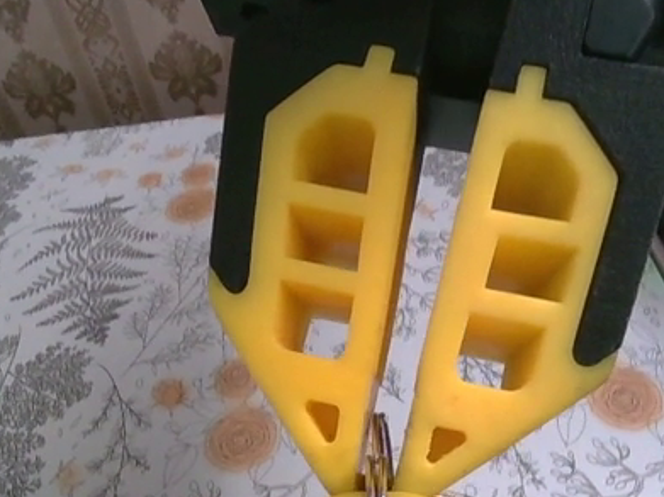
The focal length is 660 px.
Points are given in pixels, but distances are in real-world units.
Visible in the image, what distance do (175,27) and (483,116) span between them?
0.579 metres

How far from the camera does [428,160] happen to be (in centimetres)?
51.7

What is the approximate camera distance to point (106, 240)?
49.2 centimetres

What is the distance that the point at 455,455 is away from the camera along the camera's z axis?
0.091 meters

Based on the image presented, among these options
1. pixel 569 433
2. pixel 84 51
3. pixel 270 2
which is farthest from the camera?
pixel 84 51

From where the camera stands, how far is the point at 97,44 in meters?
0.625

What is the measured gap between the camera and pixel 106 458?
349 millimetres

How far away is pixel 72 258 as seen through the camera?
1.579ft

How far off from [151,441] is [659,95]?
32.7 centimetres

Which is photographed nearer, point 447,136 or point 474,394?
point 474,394

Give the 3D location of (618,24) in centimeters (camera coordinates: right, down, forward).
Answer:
(3.8, -2.9, 8.6)

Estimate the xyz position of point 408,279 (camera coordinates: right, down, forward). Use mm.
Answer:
(49, 20, 422)

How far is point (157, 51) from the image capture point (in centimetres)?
62.9

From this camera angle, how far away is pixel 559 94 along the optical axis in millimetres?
87

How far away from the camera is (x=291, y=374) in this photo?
0.312ft

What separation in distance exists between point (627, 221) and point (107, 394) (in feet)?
1.154

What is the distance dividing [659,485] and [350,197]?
0.917 feet

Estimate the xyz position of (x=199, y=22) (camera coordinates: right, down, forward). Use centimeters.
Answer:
(-11.9, -20.3, 61.3)

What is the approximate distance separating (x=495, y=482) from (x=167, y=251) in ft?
0.909

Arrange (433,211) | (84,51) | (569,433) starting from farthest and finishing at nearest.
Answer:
(84,51)
(433,211)
(569,433)

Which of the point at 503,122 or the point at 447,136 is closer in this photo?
the point at 503,122

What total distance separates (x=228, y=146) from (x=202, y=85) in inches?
23.03

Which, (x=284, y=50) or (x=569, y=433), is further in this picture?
(x=569, y=433)
